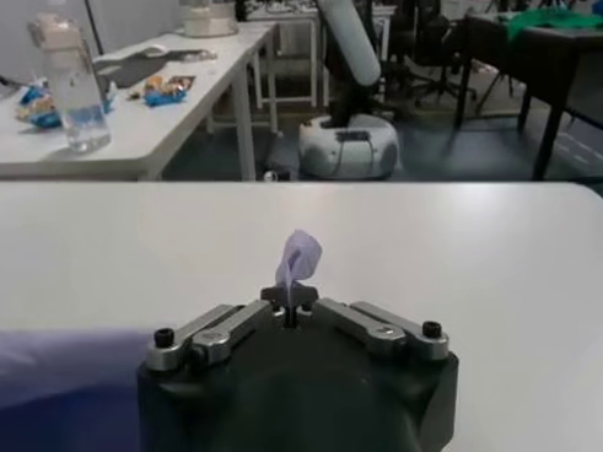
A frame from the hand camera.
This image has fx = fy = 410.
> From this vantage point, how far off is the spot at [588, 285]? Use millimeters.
approx. 350 millimeters
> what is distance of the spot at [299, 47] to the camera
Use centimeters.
approx. 468.0 centimeters
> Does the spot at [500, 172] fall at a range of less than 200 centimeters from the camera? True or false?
false
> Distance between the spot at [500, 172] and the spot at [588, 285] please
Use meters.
approx. 2.243 meters
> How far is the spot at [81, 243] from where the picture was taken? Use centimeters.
approx. 43.4 centimeters
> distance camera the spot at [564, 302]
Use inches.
approx. 13.1 inches
